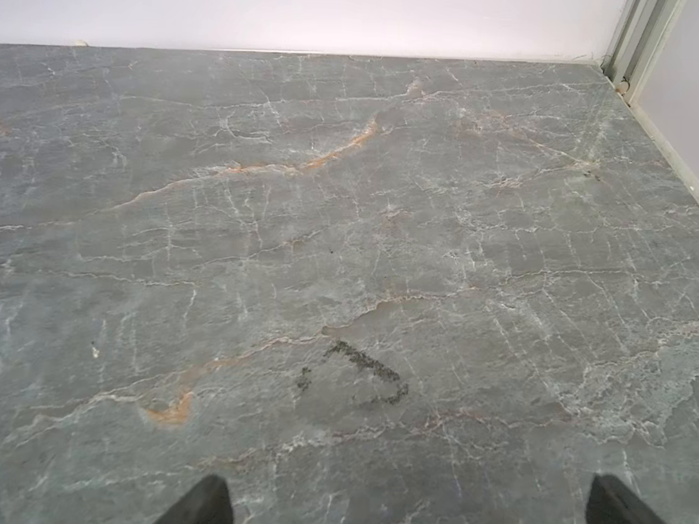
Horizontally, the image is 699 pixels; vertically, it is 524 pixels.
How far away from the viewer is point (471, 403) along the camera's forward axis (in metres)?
0.180

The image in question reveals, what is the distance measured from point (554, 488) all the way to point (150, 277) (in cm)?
21.0

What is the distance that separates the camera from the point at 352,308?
21.4cm

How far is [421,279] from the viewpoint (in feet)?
0.735

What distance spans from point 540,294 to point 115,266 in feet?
0.734

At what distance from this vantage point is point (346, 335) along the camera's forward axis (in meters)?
0.205

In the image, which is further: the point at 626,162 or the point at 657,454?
the point at 626,162

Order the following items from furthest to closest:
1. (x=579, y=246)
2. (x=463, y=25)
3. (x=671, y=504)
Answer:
(x=463, y=25), (x=579, y=246), (x=671, y=504)

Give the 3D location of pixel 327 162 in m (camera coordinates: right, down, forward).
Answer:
(-0.012, -0.063, 0.288)

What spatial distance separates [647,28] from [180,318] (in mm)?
441

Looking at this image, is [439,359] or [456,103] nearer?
[439,359]

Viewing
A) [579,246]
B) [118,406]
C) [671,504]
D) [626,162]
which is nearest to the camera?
[671,504]

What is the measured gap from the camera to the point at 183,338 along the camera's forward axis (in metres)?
0.208

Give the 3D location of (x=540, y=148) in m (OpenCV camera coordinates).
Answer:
(0.142, -0.079, 0.294)

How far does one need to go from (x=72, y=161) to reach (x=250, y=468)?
0.742 feet

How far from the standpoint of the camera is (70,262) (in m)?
0.240

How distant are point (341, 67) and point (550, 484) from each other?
0.330 metres

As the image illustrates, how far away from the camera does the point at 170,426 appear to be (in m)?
0.184

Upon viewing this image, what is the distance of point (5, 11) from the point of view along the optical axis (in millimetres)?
401

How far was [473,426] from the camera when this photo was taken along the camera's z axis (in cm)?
17.4

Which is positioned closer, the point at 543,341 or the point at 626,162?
the point at 543,341

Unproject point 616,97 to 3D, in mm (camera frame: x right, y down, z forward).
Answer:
(236, -136, 340)

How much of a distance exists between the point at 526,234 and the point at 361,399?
5.35 inches
